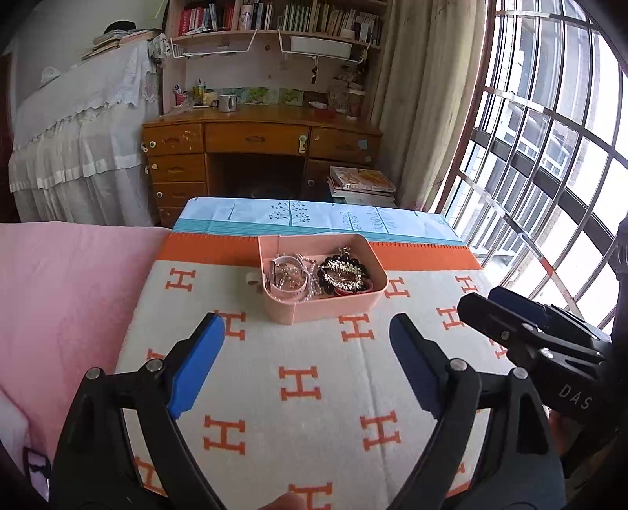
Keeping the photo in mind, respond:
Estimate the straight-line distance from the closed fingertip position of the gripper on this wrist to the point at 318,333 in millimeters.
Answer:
194

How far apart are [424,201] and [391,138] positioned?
436 mm

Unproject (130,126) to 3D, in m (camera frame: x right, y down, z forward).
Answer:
(-0.919, -0.618, 0.884)

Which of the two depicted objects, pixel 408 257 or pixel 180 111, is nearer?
pixel 408 257

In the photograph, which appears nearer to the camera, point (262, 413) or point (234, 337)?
point (262, 413)

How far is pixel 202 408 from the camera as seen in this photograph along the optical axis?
0.674 feet

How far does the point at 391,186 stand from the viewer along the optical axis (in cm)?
94.2

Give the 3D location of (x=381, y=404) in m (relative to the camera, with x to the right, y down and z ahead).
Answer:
(0.088, 0.190, 0.233)

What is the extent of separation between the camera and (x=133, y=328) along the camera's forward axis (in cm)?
25.9

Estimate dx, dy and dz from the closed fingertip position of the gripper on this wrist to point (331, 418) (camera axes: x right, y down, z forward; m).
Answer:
(0.026, 0.159, 0.087)

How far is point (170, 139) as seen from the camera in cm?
95.1

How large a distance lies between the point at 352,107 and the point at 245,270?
3.783ft

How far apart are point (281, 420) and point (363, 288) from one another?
218 millimetres

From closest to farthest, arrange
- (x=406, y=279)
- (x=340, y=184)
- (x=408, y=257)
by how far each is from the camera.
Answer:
(x=406, y=279), (x=408, y=257), (x=340, y=184)

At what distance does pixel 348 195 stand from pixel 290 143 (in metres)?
0.385

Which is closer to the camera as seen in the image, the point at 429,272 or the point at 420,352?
the point at 420,352

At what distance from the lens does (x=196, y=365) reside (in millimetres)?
79

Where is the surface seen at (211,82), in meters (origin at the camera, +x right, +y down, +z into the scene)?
(-0.623, -1.059, 1.207)

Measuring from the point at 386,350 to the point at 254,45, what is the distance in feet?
5.481

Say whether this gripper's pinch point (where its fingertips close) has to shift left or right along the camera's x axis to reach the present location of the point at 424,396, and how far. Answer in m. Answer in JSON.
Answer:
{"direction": "right", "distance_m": 0.044}

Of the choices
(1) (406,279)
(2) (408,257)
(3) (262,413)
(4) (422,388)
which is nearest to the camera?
(4) (422,388)

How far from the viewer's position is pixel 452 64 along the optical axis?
483 mm

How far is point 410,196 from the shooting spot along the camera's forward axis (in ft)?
2.680

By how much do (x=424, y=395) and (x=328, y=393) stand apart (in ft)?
0.689

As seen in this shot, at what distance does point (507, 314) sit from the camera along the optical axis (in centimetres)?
9.4

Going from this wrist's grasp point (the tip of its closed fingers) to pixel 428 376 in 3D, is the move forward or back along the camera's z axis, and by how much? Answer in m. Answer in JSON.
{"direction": "back", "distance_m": 0.061}

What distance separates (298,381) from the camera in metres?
0.251
